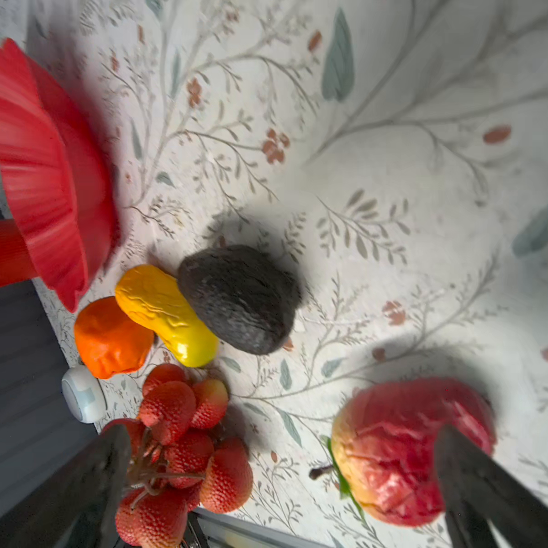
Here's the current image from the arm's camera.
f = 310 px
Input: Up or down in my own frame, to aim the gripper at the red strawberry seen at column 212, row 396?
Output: down
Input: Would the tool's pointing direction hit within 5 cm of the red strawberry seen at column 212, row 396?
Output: no
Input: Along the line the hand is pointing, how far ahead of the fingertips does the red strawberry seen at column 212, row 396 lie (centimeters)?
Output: 11.9 cm
